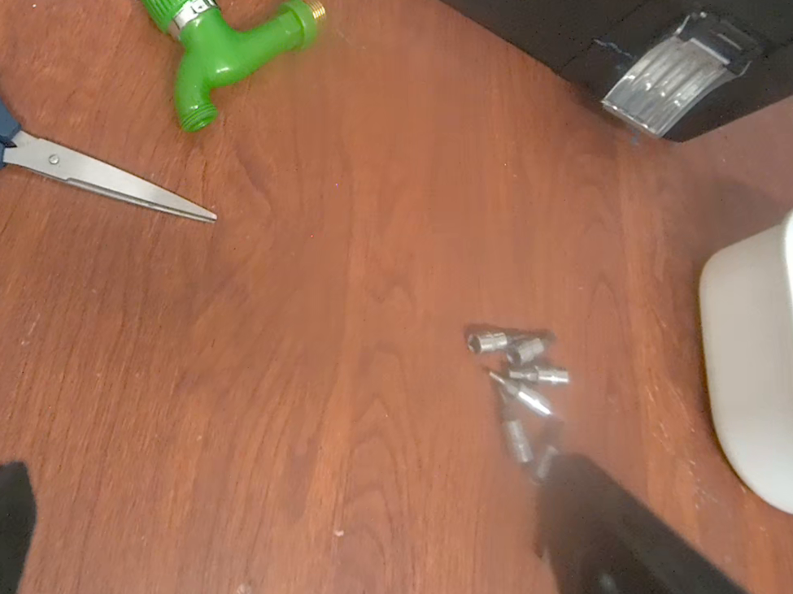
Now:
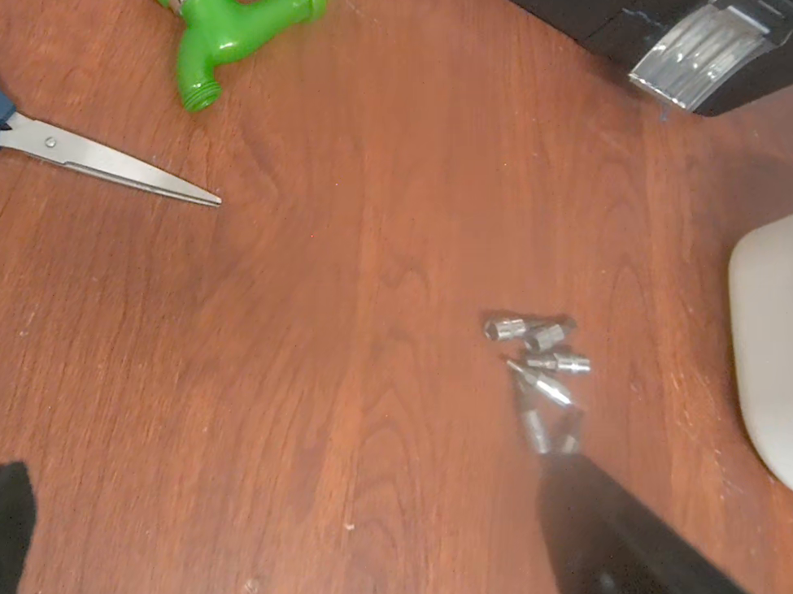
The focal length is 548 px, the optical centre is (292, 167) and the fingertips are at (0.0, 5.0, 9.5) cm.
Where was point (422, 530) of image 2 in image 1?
[409, 536]
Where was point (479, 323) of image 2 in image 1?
[463, 336]
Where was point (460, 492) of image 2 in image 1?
[446, 499]
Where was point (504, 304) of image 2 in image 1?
[487, 319]
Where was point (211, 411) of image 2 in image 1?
[205, 420]
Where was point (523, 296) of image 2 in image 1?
[504, 310]
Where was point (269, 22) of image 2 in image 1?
[263, 48]
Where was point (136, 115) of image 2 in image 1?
[135, 135]
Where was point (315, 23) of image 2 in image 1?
[306, 49]
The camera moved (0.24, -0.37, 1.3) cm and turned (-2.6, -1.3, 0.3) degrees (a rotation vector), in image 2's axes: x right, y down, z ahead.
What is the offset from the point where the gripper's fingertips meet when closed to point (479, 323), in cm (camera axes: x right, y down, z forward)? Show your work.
Same point in image 1: (463, 336)
Lens distortion: small
Without the rotation = (463, 336) rotated by (2.6, 1.3, -0.3) degrees = (475, 309)
Shift in y = 309 - 323 = -14 px
Pixels from centre = 309 - 167 = 142 px
Depth = (focal length * move down - pixels from centre * move ahead) / shift = (548 * (-0.37) - 142 * 1.3) / (-14) = (-202.76 - 184.6) / (-14) = -387.36 / (-14) = 27.7 cm
Right of the camera ≈ 9.4 cm
Down from the camera ≈ 7.4 cm
From the fingertips = (right, down, depth) - fingertips = (9.4, 7.4, 27.7) - (0.0, 5.0, 9.5) = (9.4, 2.4, 18.2) cm
Between the fingers? no
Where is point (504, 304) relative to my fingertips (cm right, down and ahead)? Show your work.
Same point in image 1: (487, 319)
Lens distortion: small, but non-square pixels can throw off triangulation
Depth by eye ≈ 28.7 cm
Right of the camera ≈ 11.1 cm
Down from the camera ≈ 6.7 cm
From the fingertips = (right, down, depth) - fingertips = (11.1, 6.7, 28.7) - (0.0, 5.0, 9.5) = (11.1, 1.7, 19.2) cm
Between the fingers? no
